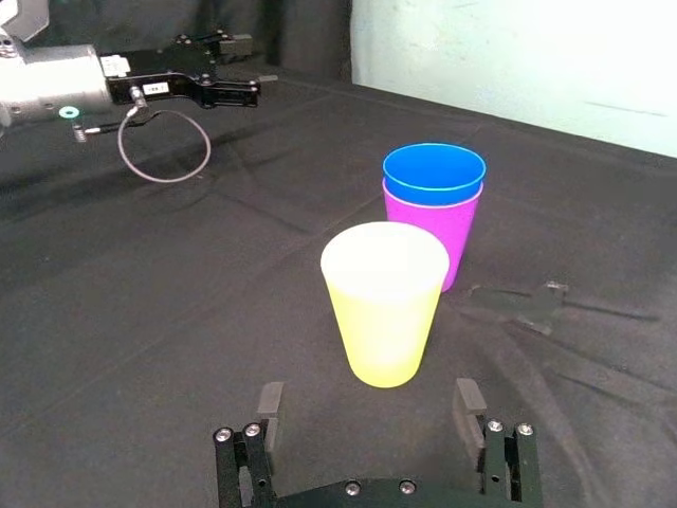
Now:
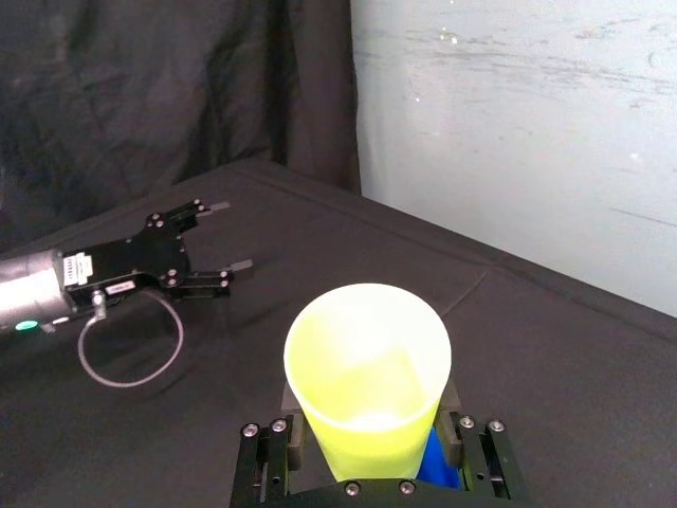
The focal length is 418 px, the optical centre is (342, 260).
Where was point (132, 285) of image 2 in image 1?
[167, 88]
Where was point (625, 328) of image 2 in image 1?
[600, 156]
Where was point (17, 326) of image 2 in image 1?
[61, 111]
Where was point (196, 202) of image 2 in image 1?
[219, 32]
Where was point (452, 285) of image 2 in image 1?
[448, 136]
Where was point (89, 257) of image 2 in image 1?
[124, 59]
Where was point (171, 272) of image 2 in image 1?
[205, 75]
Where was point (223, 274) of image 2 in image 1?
[252, 83]
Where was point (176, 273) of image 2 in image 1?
[209, 76]
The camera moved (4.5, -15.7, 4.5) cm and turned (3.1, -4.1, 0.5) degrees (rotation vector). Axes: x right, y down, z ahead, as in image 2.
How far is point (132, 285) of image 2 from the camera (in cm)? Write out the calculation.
In image 1: (167, 88)
Lens distortion: small
With the camera's turn undone = (167, 88) rotated by (-3.1, 4.1, -0.5) degrees = (203, 119)
Shift in y = 119 - 285 = -166 px
Pixels from centre = 119 - 260 = -141 px
Depth = (focal length * move down - pixels from centre * move ahead) / shift = (418 * (-15.7) - (-141) * 4.5) / (-166) = (-6562.6 - (-634.5)) / (-166) = -5928.1 / (-166) = 35.7 cm
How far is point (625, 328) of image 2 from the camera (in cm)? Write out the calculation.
In image 1: (600, 156)
Lens distortion: small
With the camera's turn undone = (600, 156) rotated by (-3.1, 4.1, -0.5) degrees = (639, 173)
Shift in y = 173 - 328 = -155 px
Pixels from centre = 173 - 260 = -87 px
Depth = (focal length * move down - pixels from centre * move ahead) / shift = (418 * (-15.7) - (-87) * 4.5) / (-155) = (-6562.6 - (-391.5)) / (-155) = -6171.1 / (-155) = 39.8 cm
